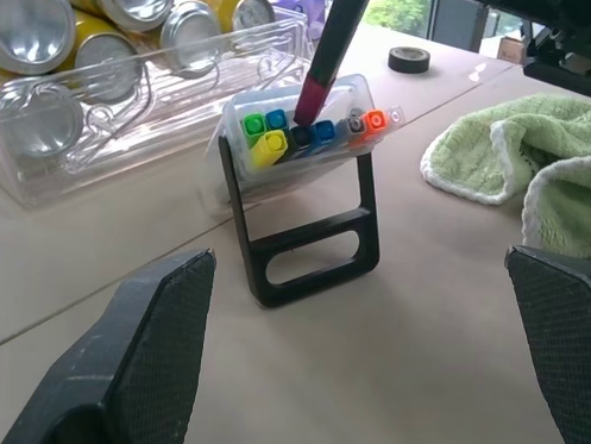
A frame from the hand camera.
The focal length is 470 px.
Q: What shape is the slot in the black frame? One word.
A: Oval
Q: Next: the single pen holder at <313, 235> or pixel <589, 52>, which is closer to the camera?
A: pixel <589, 52>
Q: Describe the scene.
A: A clear container of colorful markers with a black frame stands on a light tabletop between two dark gripper fingers. Behind it on the left is a clear plastic bin with cans, and a light green towel with white edging lies on the right. A small dark roll and a window with greenery are visible in the background.
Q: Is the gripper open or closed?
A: It is open.
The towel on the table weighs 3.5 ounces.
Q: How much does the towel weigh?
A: The towel weighs 3.5 ounces.
Q: What's the camera depth reading for pixel <586, 330> in m? Number only.
A: 0.070
